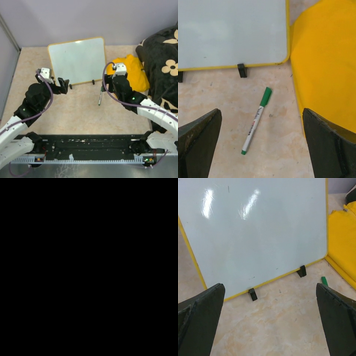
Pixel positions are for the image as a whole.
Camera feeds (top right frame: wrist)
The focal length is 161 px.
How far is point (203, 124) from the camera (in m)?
0.102
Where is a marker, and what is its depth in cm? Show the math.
Position in the image: (256, 120)
Edges: (243, 154), (269, 88)
Span in the image = sqrt((269 - 243)**2 + (154 - 88)**2) = 71 px
Actual span ~ 14.2 cm
Distance = focal length * actual span / span in the image = 161 * 14.2 / 71 = 32.2 cm
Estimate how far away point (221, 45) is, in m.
0.312
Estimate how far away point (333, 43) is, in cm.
29.4
